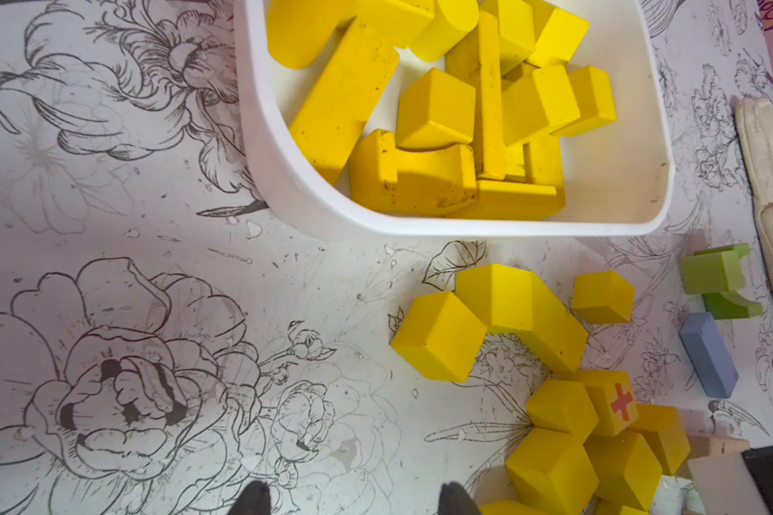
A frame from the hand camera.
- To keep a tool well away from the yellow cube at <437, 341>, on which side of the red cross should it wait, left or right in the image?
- right
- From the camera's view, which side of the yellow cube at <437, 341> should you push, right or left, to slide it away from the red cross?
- right
